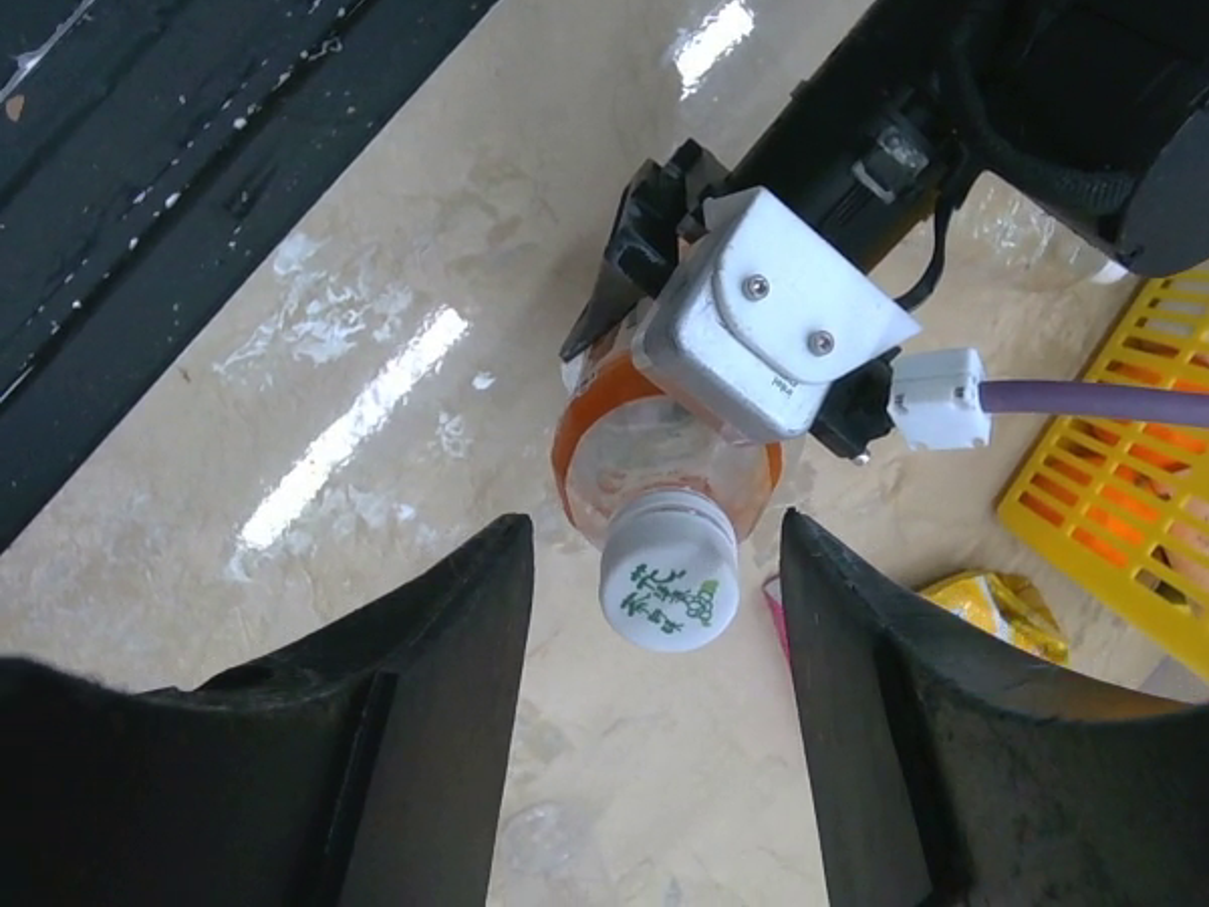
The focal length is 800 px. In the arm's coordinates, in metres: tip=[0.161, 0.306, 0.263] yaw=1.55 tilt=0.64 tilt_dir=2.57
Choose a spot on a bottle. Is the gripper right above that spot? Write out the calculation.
Bottle: at (665, 494)
Where the gripper would land: (560, 419)
Error right in the picture: about 0.012 m
Error up in the picture: about -0.005 m
Picture right, in the arm's axes = (cos(yaw), sin(yaw)) = (cos(1.55), sin(1.55)) = (0.021, 1.000)
Picture up, in the arm's axes = (-sin(yaw), cos(yaw)) = (-1.000, 0.021)
Move = error right * picture right + error up * picture up = 0.012 * (0.021, 1.000) + (-0.005) * (-1.000, 0.021) = (0.005, 0.012) m
Goal = tip + move = (0.161, 0.306) + (0.005, 0.012) = (0.166, 0.318) m
Length of the move = sqrt(0.005^2 + 0.012^2) = 0.013 m
Lined up (within 0.02 m)? 0.013 < 0.02, so yes
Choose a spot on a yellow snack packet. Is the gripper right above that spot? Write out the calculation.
Yellow snack packet: at (1004, 605)
Where the gripper would land: (560, 419)
Error right in the picture: about 0.320 m
Error up in the picture: about -0.211 m
Picture right, in the arm's axes = (cos(yaw), sin(yaw)) = (cos(1.55), sin(1.55)) = (0.021, 1.000)
Picture up, in the arm's axes = (-sin(yaw), cos(yaw)) = (-1.000, 0.021)
Move = error right * picture right + error up * picture up = 0.320 * (0.021, 1.000) + (-0.211) * (-1.000, 0.021) = (0.218, 0.316) m
Goal = tip + move = (0.161, 0.306) + (0.218, 0.316) = (0.379, 0.622) m
Length of the move = sqrt(0.218^2 + 0.316^2) = 0.384 m
Lined up (within 0.02 m)? 0.384 >= 0.02, so no
